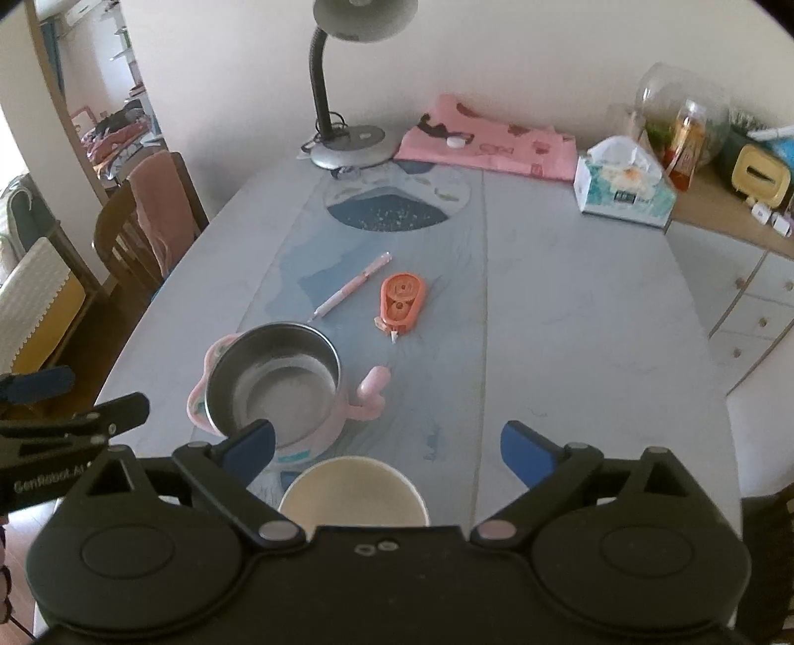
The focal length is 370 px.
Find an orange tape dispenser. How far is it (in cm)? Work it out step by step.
Position in the image: (403, 292)
Edges: (380, 303), (419, 311)
Span in the image = sqrt((419 - 380)^2 + (311 - 303)^2) = 40 px
Actual span: about 4.5 cm
Depth = focal length * actual span / span in the image = 370 * 4.5 / 40 = 41.6 cm
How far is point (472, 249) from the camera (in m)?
0.472
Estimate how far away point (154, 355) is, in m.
0.414
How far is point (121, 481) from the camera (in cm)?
6.9
